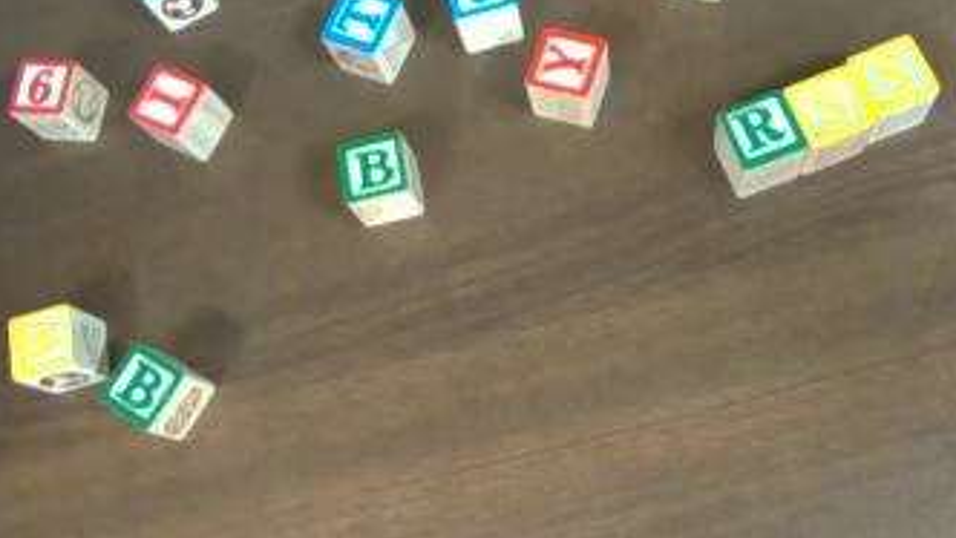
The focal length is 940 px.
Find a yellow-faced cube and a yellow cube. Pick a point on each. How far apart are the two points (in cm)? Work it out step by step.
Yellow-faced cube: pixel (56, 335), depth ≈ 41.6 cm
Yellow cube: pixel (827, 102), depth ≈ 39.8 cm
Offset in the image plane ≈ 35.3 cm
Depth offset = 41.6 - 39.8 = 1.8 cm
Distance = √(offset in the image plane² + depth offset²) = √(35.3² + 1.8²) = 35.3 cm
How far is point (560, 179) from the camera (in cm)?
43.8
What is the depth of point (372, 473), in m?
0.414
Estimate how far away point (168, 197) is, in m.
0.463
